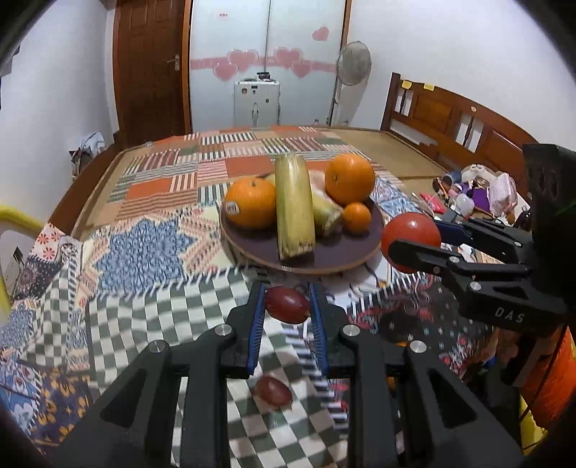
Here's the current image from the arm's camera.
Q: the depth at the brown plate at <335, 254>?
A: ~224 mm
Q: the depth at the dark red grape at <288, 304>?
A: ~112 mm
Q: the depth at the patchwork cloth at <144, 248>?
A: ~225 mm
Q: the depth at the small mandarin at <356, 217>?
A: ~233 mm
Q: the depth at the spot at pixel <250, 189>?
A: ~223 mm
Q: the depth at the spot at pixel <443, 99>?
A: ~949 mm
